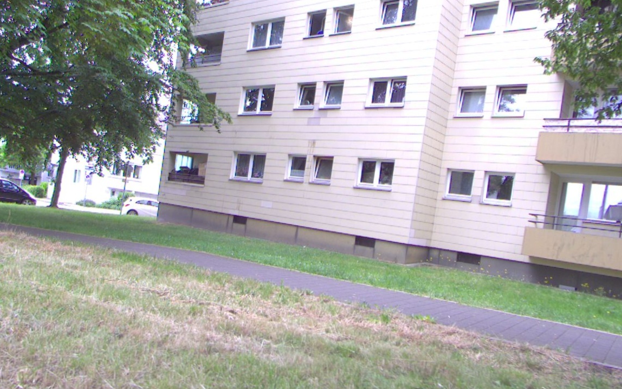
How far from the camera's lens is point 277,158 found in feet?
68.7

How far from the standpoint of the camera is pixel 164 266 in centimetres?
958

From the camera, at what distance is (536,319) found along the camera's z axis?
9063 mm

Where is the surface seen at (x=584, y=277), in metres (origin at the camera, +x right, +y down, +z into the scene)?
(7.63, 2.24, 15.31)

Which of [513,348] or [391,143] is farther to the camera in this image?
[391,143]

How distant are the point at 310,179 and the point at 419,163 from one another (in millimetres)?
4371

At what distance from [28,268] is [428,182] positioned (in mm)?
13190

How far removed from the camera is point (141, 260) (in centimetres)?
962

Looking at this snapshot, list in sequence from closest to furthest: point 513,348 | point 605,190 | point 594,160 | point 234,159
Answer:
point 513,348 < point 594,160 < point 605,190 < point 234,159

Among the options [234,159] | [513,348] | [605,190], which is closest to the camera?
[513,348]

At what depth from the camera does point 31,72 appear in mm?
20988

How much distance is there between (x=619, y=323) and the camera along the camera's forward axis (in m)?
10.2

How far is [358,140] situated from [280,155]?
3.56 m

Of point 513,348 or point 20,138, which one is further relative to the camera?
point 20,138

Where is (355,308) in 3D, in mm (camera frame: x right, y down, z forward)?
(643, 1599, 7766)

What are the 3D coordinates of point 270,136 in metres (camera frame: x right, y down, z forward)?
(-1.63, -2.19, 21.27)

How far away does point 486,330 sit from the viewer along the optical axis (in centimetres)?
759

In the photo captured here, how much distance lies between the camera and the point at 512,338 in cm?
714

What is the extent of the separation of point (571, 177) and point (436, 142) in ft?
13.5

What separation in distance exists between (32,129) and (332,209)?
11387 mm

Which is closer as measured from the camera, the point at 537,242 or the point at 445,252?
the point at 537,242

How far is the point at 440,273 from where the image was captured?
15.2 meters

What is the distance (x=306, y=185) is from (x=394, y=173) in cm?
369
